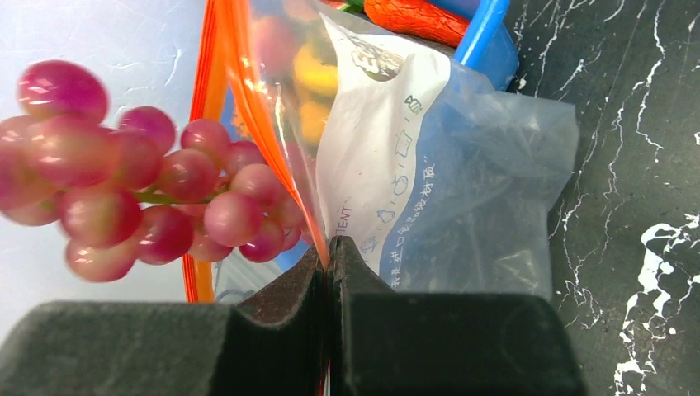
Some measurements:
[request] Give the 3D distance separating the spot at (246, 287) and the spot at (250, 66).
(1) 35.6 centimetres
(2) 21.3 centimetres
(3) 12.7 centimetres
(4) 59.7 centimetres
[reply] (4)
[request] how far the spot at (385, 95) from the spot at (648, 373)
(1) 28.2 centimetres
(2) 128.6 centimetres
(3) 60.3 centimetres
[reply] (1)
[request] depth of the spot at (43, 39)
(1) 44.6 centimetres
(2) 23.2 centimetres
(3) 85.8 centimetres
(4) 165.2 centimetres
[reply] (1)
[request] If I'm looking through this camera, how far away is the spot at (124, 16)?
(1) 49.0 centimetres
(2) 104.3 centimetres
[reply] (1)
